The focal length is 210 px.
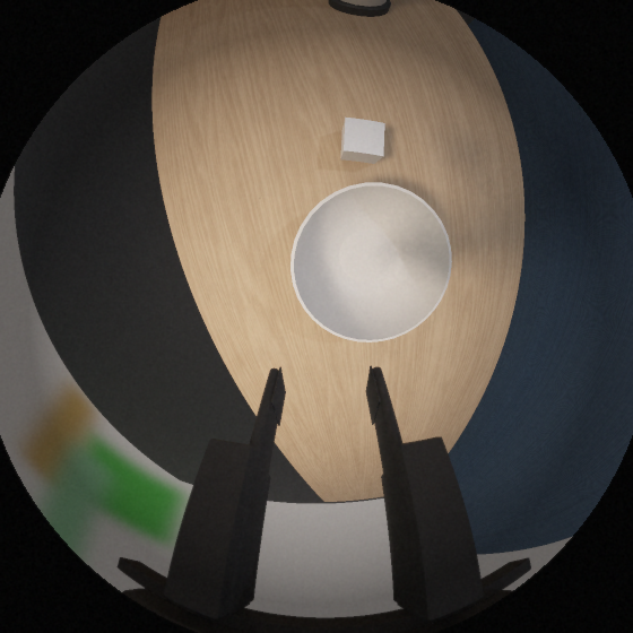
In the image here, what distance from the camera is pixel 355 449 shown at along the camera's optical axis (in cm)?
47.0

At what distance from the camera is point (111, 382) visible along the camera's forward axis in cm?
146.1

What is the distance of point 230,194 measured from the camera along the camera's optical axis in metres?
0.208

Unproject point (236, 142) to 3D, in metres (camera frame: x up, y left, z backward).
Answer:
(0.205, 0.094, -0.176)

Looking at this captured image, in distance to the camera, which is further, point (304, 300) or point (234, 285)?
point (234, 285)

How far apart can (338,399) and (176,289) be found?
992 millimetres

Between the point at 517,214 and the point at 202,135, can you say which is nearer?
the point at 202,135

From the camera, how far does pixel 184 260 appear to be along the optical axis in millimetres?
248

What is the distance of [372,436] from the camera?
1.430ft

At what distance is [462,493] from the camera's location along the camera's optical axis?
63.5 cm

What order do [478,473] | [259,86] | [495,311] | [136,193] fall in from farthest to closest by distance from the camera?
[136,193], [478,473], [495,311], [259,86]

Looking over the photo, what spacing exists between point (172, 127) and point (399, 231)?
13.25 inches

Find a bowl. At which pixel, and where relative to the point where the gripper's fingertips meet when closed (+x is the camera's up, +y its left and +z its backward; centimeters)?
(371, 262), offset (9.7, -6.1, -13.9)

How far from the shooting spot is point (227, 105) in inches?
5.79

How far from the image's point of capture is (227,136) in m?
0.170

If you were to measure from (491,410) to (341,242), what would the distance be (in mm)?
864

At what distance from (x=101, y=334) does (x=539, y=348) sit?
8.506ft

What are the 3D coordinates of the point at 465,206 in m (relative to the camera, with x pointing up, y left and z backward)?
(0.143, -0.193, -0.198)

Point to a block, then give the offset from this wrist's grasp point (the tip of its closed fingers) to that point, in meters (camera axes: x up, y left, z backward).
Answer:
[362, 140], offset (0.199, -0.039, -0.044)
